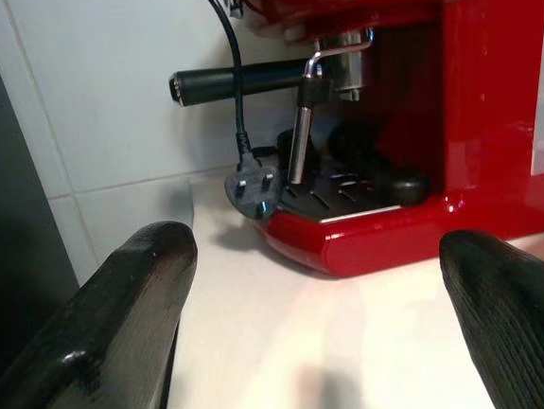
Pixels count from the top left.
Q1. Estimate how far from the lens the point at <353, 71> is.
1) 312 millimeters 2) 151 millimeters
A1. 1

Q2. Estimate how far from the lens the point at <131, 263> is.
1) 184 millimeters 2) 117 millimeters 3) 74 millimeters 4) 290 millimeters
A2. 3

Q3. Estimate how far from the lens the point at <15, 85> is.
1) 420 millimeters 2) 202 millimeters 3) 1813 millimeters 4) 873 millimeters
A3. 1

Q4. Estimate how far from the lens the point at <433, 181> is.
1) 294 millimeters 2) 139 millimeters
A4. 1

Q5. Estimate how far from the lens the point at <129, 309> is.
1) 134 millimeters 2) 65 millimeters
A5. 2

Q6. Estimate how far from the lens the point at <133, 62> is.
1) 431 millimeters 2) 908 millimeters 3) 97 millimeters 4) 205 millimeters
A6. 1

